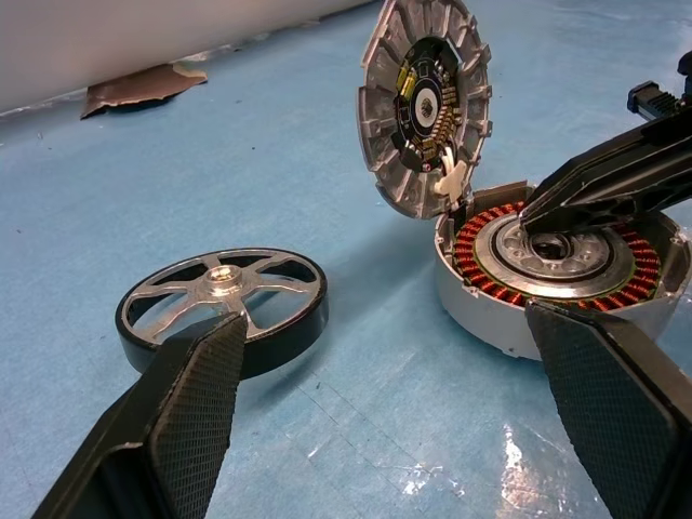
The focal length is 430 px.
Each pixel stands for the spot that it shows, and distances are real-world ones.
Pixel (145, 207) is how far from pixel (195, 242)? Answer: About 0.061 m.
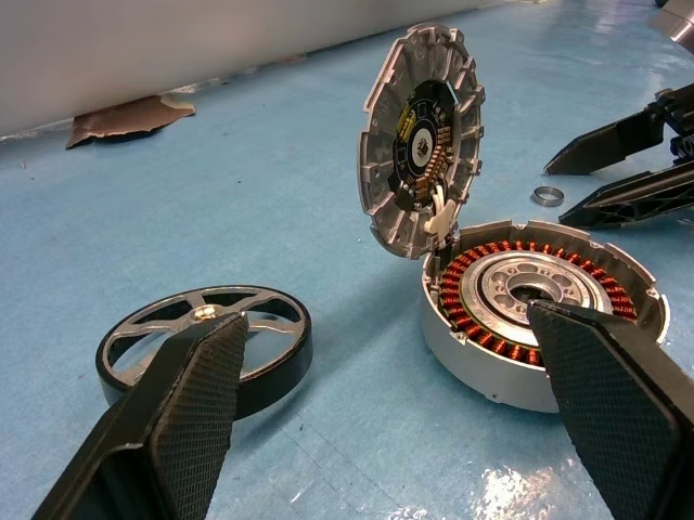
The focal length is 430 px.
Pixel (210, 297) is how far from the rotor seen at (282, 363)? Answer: About 0.065 m.
